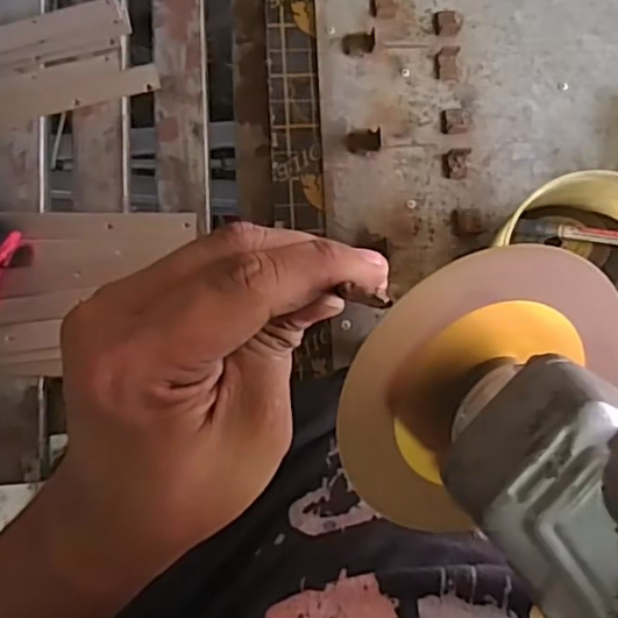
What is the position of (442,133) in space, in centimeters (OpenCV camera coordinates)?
(13.2, -17.3, 62.8)

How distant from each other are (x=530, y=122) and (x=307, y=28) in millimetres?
237

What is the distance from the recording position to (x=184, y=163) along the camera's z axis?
0.645 meters

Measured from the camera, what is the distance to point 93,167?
64.6cm

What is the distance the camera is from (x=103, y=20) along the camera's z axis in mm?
634

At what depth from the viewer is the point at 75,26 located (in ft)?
2.079

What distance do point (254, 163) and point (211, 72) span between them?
11.1 cm

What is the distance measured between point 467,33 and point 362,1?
108 millimetres

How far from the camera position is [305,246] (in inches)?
8.87

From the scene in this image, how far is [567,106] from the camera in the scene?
0.632m

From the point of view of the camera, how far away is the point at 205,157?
0.649 meters

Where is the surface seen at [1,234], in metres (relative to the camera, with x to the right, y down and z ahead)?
(-0.272, -0.071, 0.622)

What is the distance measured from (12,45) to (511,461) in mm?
645

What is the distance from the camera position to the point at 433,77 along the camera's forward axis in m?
0.627

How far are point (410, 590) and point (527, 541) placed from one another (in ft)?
0.472

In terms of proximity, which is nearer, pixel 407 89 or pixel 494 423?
pixel 494 423

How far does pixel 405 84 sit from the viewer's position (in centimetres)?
62.6

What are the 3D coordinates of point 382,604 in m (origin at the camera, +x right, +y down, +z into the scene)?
(0.033, 0.123, 0.300)

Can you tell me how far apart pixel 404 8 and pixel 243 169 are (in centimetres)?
22.3
